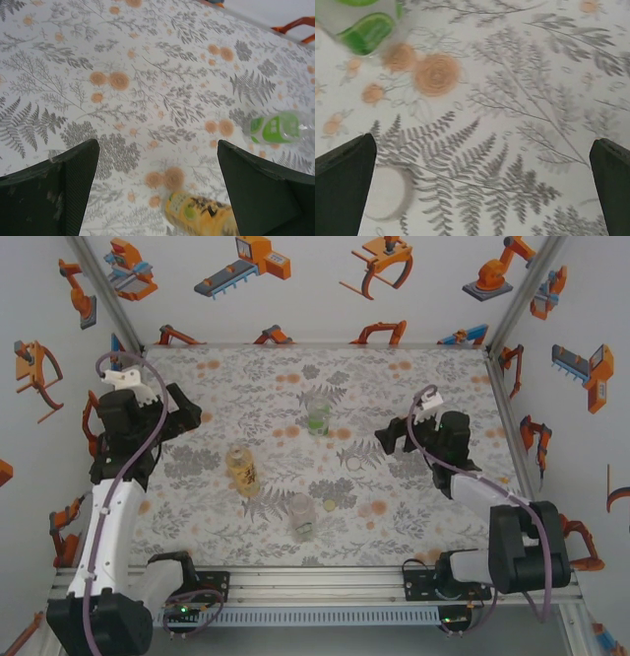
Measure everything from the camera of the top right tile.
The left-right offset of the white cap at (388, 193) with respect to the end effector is 3 inches left.
